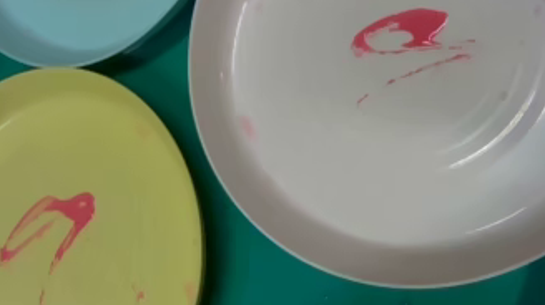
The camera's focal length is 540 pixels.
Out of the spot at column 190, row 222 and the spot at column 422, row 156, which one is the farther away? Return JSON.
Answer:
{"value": "spot at column 190, row 222"}
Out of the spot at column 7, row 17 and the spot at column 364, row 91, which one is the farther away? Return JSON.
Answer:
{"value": "spot at column 7, row 17"}
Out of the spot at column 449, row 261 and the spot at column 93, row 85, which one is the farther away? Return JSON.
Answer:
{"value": "spot at column 93, row 85"}
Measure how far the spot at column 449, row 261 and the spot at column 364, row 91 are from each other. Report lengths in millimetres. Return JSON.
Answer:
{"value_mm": 76}
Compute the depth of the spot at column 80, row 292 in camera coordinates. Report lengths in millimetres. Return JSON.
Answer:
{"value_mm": 268}
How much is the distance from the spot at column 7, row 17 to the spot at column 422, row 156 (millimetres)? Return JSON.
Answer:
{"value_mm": 239}
